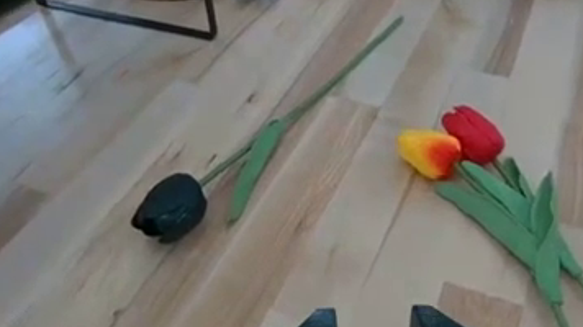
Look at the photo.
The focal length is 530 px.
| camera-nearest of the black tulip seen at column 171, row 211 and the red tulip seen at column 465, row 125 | the black tulip |
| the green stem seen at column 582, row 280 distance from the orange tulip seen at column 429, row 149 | 12.5 centimetres |
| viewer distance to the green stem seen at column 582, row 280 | 31.0 centimetres |
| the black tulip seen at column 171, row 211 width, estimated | 3.4 centimetres |
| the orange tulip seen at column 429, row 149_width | 4.0 centimetres |
